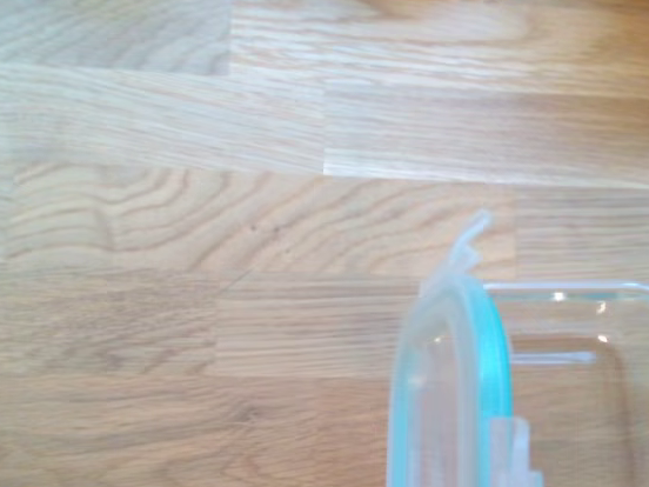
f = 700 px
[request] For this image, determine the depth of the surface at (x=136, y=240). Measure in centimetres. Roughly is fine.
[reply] Roughly 35 cm.
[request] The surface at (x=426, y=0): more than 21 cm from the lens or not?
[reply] Yes.
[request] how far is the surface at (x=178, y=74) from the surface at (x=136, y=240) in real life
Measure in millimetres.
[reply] Roughly 90 mm.
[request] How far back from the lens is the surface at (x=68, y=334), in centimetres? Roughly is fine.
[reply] Roughly 34 cm.
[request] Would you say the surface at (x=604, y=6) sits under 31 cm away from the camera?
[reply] No.
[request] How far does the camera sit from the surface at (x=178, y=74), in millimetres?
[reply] Roughly 369 mm.
